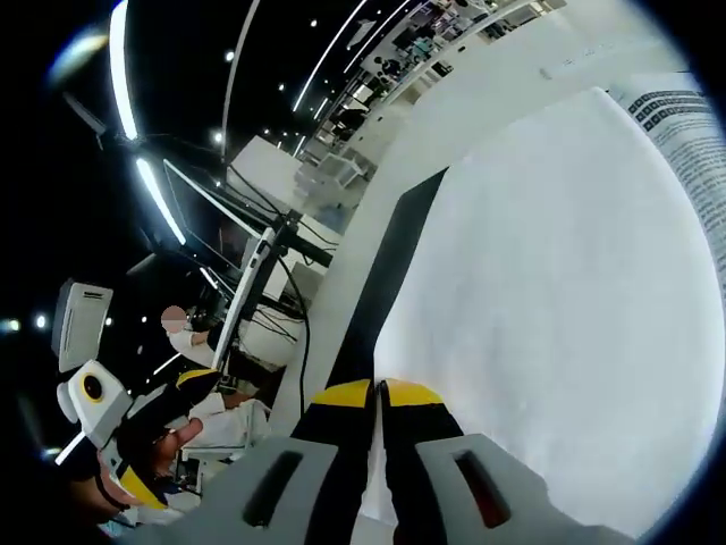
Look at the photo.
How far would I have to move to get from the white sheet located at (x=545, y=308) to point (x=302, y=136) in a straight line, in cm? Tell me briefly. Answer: Straight line: 523 centimeters.
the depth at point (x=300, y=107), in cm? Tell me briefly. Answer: Around 386 centimeters.
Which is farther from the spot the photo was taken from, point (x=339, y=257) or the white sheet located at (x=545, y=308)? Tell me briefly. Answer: Point (x=339, y=257) is farther.
